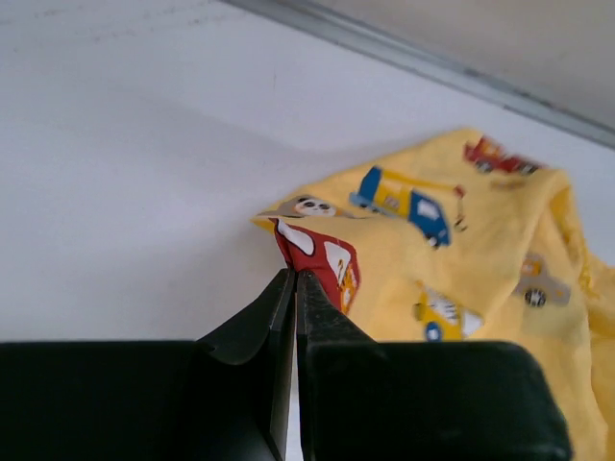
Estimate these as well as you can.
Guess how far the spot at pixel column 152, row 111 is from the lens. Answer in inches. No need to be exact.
14 in

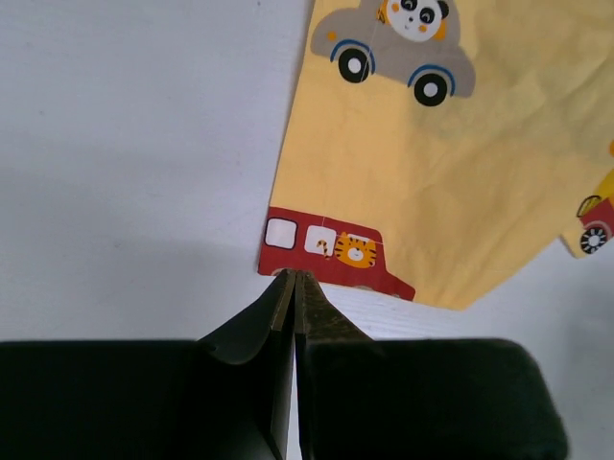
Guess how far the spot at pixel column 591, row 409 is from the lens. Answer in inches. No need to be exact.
11 in

